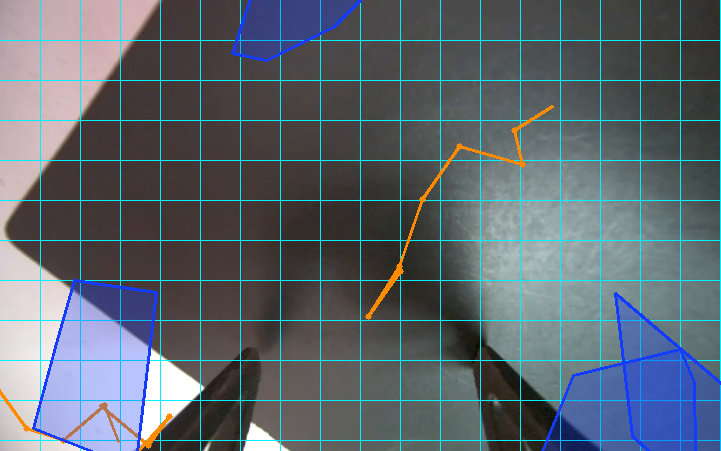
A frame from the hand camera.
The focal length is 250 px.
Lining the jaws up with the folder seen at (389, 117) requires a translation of 1 cm to the right and 8 cm up.
